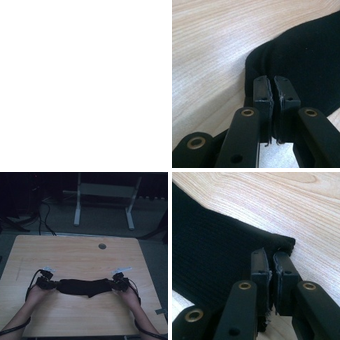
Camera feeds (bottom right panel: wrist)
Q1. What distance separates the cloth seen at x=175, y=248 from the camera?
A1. Approximately 11.1 cm.

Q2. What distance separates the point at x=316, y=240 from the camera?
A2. Approximately 13.0 cm.

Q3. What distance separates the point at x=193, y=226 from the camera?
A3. Approximately 12.5 cm.

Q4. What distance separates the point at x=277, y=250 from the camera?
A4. Approximately 9.8 cm.

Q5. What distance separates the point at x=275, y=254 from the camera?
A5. Approximately 9.5 cm.

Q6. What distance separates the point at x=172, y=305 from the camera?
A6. Approximately 11.8 cm.

